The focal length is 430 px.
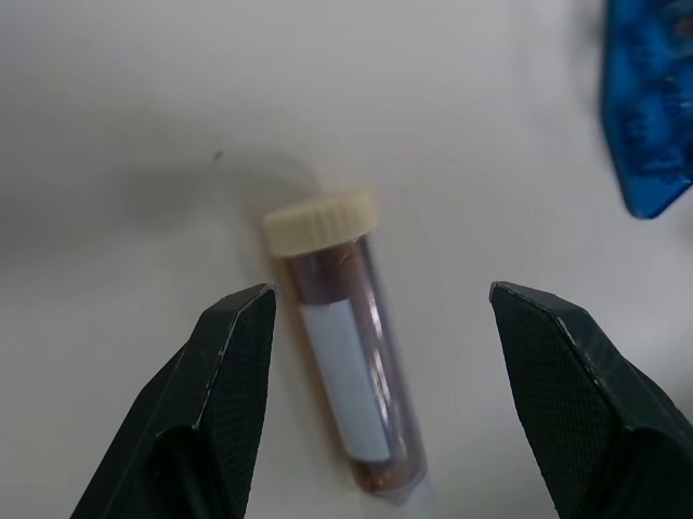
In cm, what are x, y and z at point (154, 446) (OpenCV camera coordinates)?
(-2.6, 2.5, 5.7)

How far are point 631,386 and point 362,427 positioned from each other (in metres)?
0.105

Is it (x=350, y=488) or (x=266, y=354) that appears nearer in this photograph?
(x=266, y=354)

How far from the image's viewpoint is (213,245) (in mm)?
136

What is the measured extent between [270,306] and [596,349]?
0.215ft

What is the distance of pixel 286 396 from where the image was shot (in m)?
0.157

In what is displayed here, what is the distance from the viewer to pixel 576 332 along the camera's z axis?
0.071 m

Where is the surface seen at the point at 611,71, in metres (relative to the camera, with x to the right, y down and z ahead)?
(0.131, -0.095, 0.210)

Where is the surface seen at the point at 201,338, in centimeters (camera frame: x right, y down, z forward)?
(-2.4, 1.3, 7.2)

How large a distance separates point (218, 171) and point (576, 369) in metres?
0.111

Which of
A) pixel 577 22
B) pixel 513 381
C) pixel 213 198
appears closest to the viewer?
pixel 513 381

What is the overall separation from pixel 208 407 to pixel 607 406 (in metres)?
0.057

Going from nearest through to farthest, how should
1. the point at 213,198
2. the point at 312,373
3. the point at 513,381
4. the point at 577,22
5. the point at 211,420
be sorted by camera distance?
1. the point at 211,420
2. the point at 513,381
3. the point at 213,198
4. the point at 312,373
5. the point at 577,22

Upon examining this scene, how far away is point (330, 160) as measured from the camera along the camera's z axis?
151 millimetres

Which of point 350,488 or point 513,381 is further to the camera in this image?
point 350,488

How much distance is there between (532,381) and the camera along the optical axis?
0.082 meters

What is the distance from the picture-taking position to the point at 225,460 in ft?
0.217

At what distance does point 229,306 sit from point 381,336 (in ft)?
0.285

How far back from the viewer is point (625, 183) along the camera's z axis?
22.4 centimetres

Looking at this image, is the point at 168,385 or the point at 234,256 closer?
the point at 168,385

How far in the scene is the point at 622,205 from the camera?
23.5 cm

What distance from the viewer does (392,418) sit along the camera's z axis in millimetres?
158
